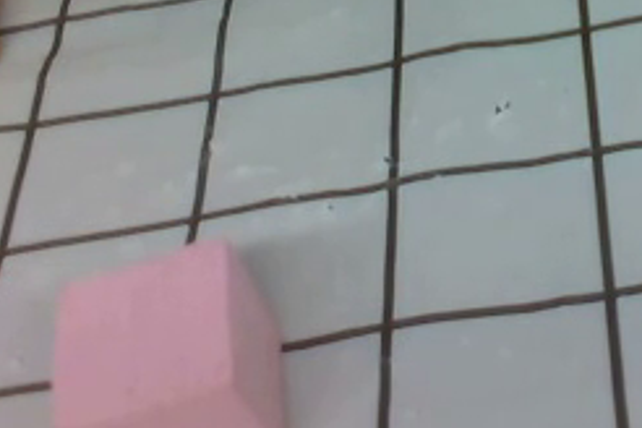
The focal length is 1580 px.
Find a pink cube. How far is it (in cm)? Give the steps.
Location: (165, 345)
Endpoints: (52, 415), (279, 346)
Apparent size = √((279 - 52)² + (415 - 346)²) = 237 px
Actual size ≈ 5.2 cm
Distance from the camera = focal length · actual size / apparent size = 1580 · 5.2 / 237 = 34.7 cm
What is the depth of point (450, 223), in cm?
38.4
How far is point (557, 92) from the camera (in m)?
0.409
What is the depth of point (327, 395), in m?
0.355
